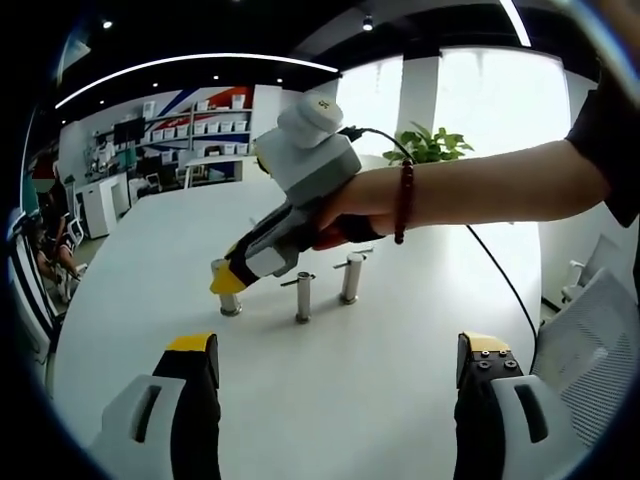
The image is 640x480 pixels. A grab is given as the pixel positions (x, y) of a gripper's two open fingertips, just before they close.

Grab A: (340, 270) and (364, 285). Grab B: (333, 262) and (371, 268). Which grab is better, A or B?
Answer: A

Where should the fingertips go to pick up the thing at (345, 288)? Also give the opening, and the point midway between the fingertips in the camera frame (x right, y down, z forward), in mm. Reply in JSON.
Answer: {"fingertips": [[334, 274], [367, 280]], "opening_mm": 43, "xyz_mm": [23, 43, 265]}

